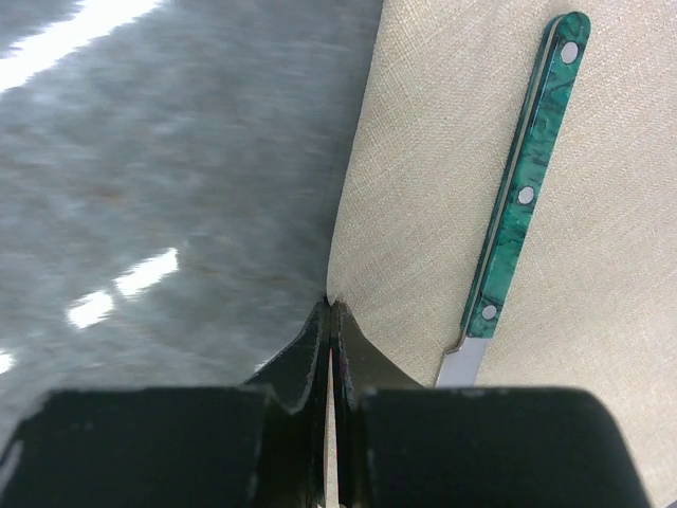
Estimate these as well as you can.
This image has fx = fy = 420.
> Estimate the camera's range to the point at (377, 78). Use millimeters. Just the number.
127
> What's the camera's distance to the table seen at (159, 170), in millimeters? Just the number.
122
> The knife seen at (525, 180) is less than 200 millimetres from camera, true? Answer yes or no.
Yes.
> For the log: distance between the napkin seen at (423, 180) and the knife seen at (525, 180), in millimeters? Just the number.
37
> Report the depth value at the napkin seen at (423, 180). Use millimeters. Just the number.
142
> how far the point at (81, 362) from the table seen at (159, 170)
Use millimeters. Just the number.
71
> Could you work out the distance between the point at (654, 46) and the point at (105, 82), in millimeters? Just the number.
177
> Need the closer of the point at (260, 133) and the point at (451, 459) to the camera.
point at (451, 459)
